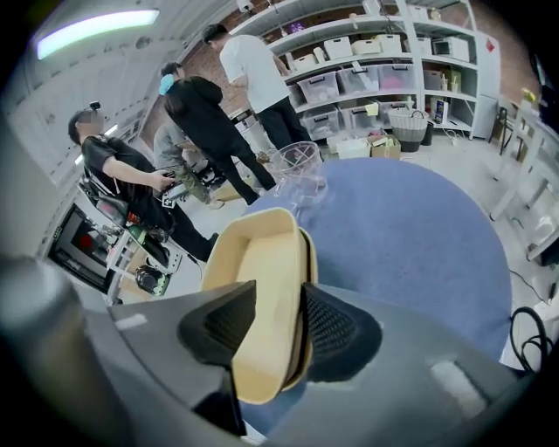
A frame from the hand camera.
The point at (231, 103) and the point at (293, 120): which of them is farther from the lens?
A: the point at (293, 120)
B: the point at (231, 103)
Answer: B: the point at (231, 103)
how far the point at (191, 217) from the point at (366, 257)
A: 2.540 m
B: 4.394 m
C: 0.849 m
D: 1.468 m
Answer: A: 2.540 m
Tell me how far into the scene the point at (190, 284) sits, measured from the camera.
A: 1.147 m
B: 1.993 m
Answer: A: 1.147 m
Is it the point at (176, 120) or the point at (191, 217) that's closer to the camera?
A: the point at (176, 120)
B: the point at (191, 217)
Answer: A: the point at (176, 120)
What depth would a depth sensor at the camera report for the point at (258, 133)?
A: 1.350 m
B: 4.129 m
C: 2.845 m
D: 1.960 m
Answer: D: 1.960 m
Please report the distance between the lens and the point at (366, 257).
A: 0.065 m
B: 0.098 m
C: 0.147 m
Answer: C: 0.147 m
